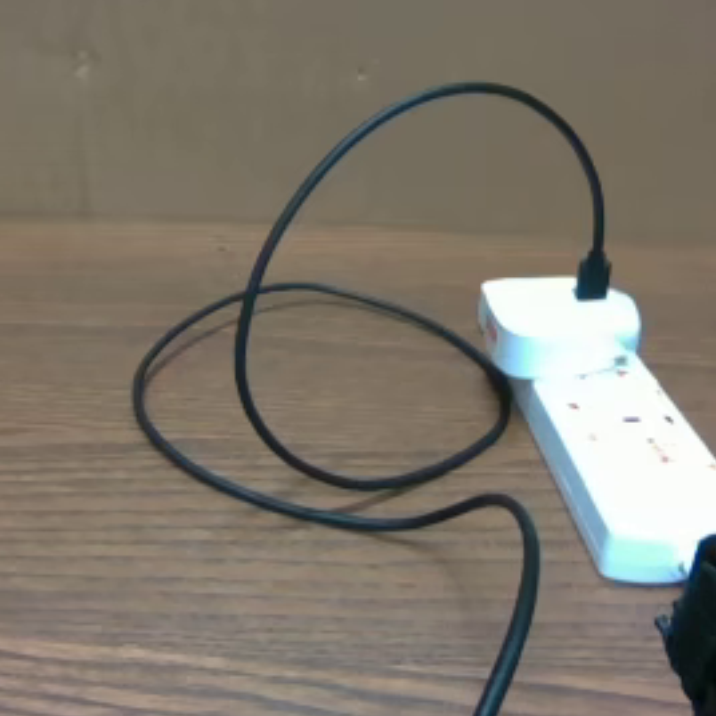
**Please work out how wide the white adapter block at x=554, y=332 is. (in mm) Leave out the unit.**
45

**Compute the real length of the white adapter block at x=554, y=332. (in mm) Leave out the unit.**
71

